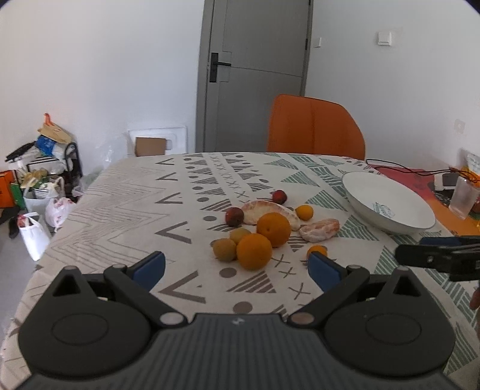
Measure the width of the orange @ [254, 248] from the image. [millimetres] Approx. 38 mm
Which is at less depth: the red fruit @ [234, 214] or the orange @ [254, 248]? The orange
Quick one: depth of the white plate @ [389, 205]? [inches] Approx. 15 in
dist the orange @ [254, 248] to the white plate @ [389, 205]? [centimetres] Approx. 33 cm
